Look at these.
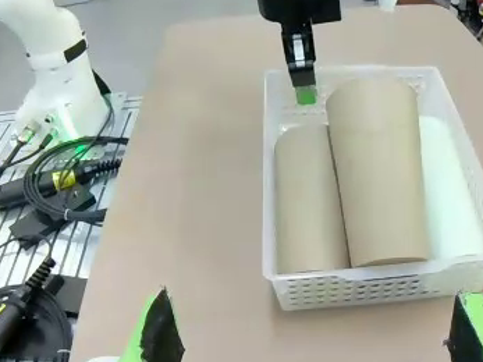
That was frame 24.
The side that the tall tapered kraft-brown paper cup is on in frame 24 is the right.
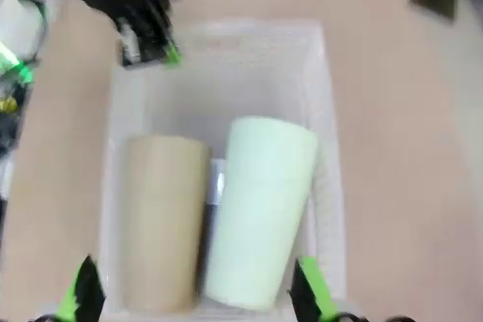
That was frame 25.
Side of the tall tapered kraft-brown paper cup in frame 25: left.
